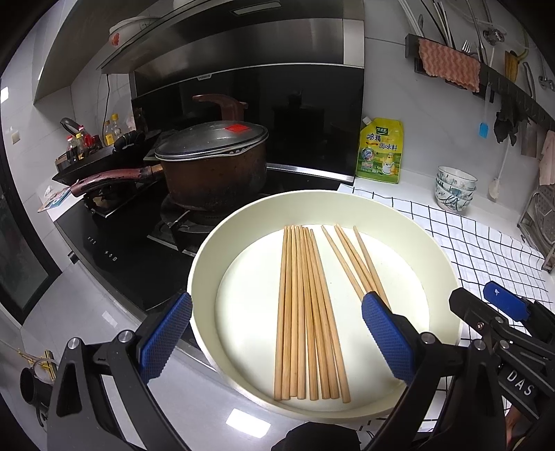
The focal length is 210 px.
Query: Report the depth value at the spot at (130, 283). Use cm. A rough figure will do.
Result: Around 28cm.
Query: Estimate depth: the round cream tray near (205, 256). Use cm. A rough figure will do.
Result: Roughly 22cm from the viewpoint.
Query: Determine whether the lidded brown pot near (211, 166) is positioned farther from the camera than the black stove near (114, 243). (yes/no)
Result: no
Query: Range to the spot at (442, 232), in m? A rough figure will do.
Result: That's 0.35m.
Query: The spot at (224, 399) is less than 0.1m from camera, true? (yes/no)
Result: no
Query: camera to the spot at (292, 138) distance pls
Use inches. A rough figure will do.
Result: Approximately 21in.
